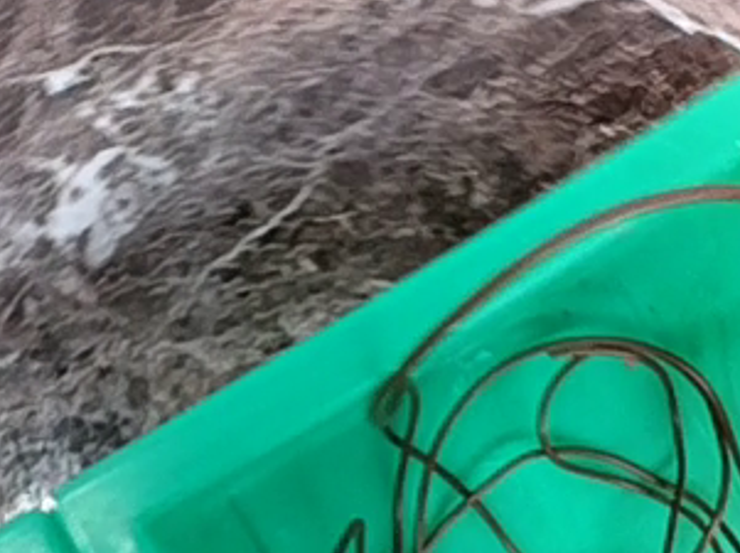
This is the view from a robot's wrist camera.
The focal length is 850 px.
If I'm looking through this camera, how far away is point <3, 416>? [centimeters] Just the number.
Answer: 18
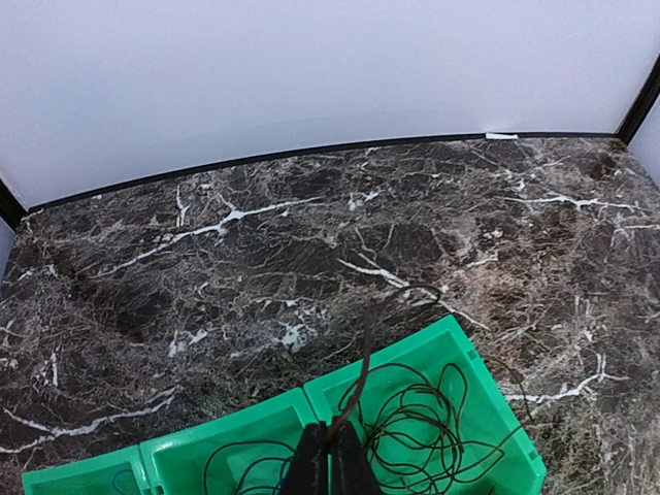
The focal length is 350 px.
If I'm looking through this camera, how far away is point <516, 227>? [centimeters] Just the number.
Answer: 39
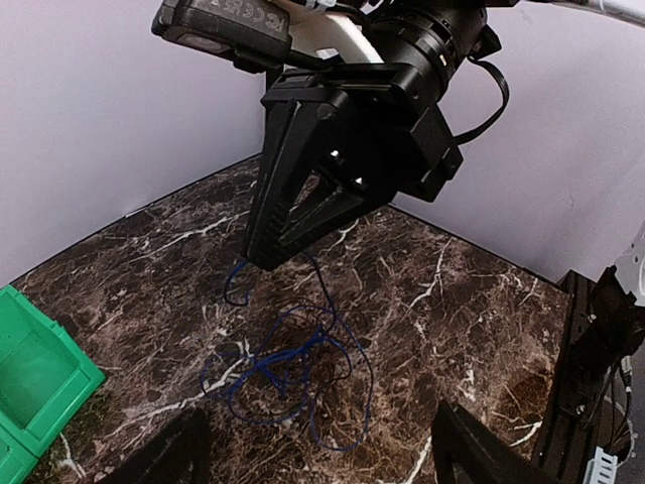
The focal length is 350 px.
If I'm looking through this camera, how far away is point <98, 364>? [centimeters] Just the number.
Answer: 34
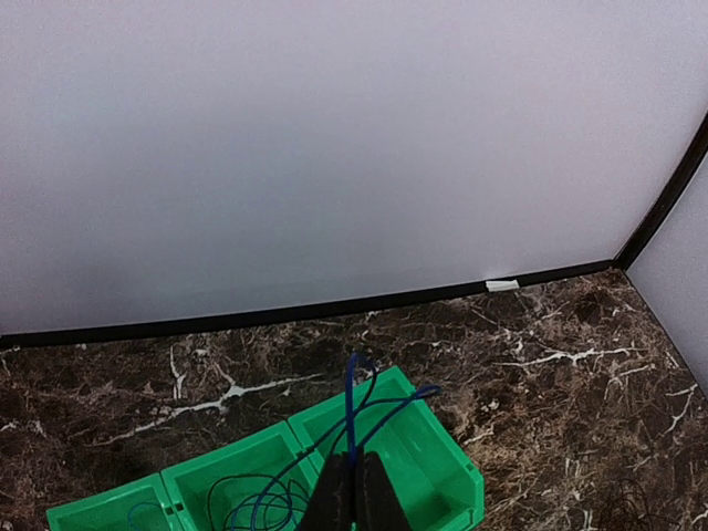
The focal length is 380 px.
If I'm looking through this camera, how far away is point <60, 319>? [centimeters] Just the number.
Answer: 41
